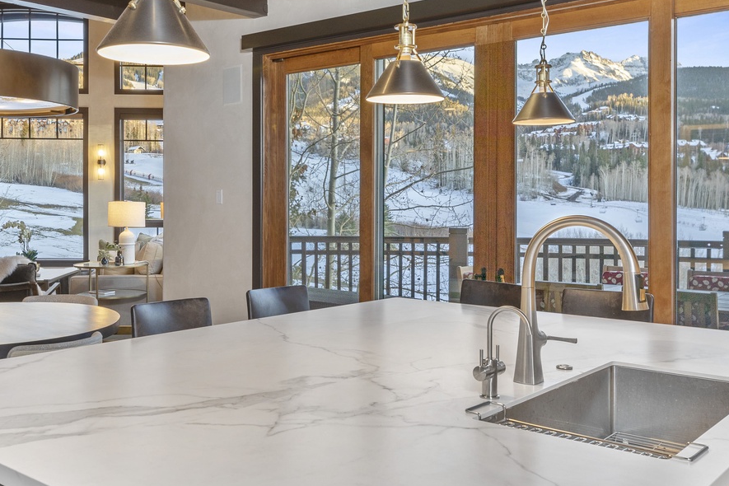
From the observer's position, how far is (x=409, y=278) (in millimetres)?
4688

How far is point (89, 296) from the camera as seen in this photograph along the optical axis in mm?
4733

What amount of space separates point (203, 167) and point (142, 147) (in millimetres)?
6423

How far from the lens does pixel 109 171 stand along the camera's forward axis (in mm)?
11449

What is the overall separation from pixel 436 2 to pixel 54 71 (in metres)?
2.23

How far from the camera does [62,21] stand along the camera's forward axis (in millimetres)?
11367

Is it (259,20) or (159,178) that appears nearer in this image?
(259,20)

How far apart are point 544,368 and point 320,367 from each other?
0.55 m

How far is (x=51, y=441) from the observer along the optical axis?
1.23 m

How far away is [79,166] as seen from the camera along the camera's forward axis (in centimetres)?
1146

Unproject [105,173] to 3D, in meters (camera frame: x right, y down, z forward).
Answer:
(-3.97, -1.07, 11.43)

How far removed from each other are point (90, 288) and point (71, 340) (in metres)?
4.89

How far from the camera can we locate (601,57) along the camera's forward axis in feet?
13.0

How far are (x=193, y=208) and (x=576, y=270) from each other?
293 centimetres

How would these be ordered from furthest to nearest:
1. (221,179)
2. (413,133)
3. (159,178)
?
(159,178), (221,179), (413,133)

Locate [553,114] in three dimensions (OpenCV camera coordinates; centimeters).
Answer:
(68, -46, 285)

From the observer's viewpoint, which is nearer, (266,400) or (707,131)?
(266,400)

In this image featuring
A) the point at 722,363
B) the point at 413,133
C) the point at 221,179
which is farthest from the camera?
the point at 221,179

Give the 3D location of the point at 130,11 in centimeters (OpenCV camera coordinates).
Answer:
(-54, -53, 173)

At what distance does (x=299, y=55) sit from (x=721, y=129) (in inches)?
106

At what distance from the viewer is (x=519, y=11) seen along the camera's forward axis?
416 cm

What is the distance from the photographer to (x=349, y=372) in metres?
1.80

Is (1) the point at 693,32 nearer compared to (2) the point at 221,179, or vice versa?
(1) the point at 693,32
